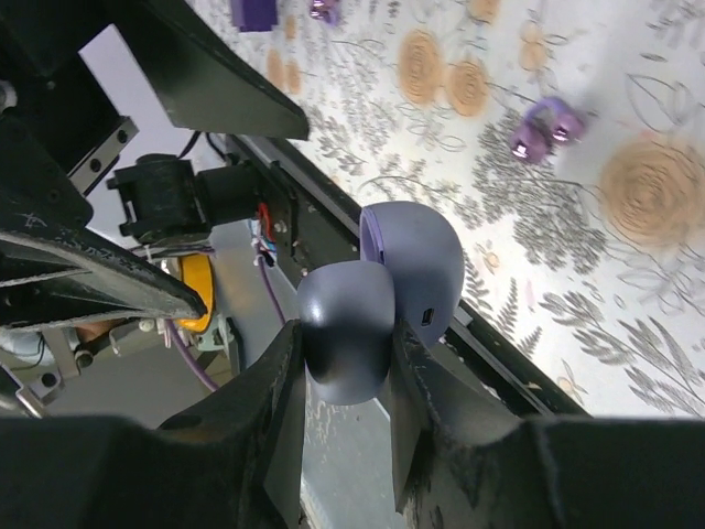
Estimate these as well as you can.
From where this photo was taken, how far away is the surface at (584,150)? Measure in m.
~0.197 m.

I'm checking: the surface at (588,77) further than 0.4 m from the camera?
No.

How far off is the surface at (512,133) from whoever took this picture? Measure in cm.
~22.6 cm.

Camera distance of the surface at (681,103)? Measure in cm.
~16.1 cm.

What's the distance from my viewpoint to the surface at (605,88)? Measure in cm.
~18.3 cm.

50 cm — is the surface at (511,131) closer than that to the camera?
Yes.

